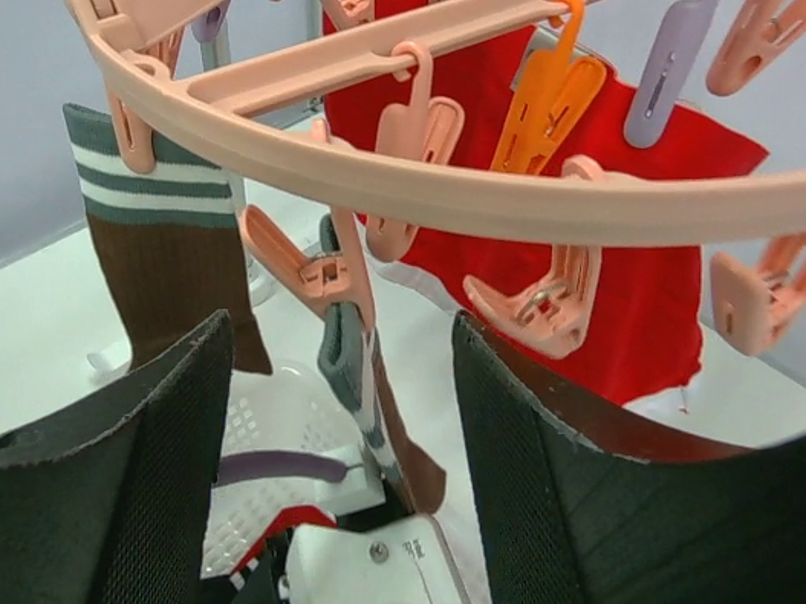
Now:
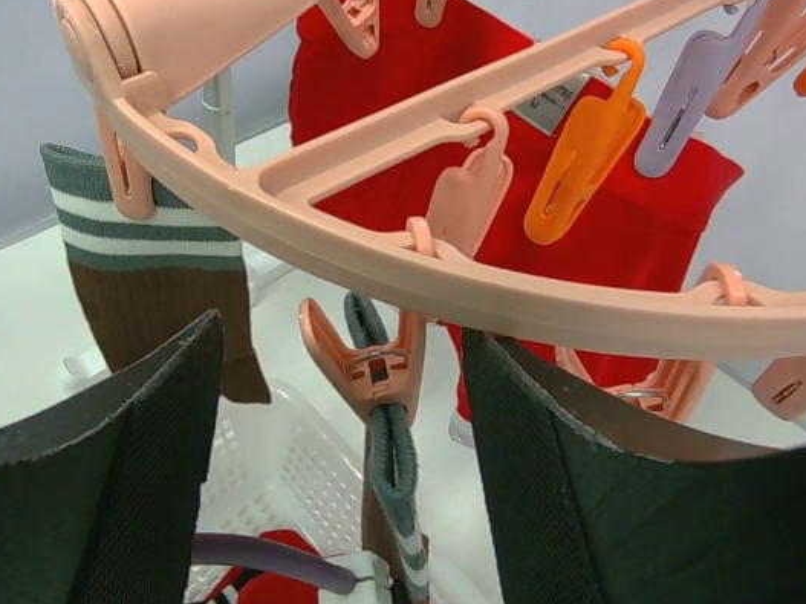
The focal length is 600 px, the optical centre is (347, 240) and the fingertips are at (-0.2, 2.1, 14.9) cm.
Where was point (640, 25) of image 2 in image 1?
out of view
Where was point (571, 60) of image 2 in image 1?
[511, 9]
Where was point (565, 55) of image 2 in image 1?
[505, 5]
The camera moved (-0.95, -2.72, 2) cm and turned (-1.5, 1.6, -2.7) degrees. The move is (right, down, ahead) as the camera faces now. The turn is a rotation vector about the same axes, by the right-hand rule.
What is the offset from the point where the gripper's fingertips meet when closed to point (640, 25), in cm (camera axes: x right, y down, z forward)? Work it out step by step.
In image 1: out of view, so can't triangulate
Depth by eye ≈ 17.8 cm
Right of the camera ≈ 8.8 cm
Down from the camera ≈ -6.5 cm
Offset = (right, down, depth) - fingertips = (8.8, -6.5, 17.8) - (-0.2, 2.1, 14.9) = (9.0, -8.6, 2.9) cm
If I closed now, would that point be between the fingertips? no
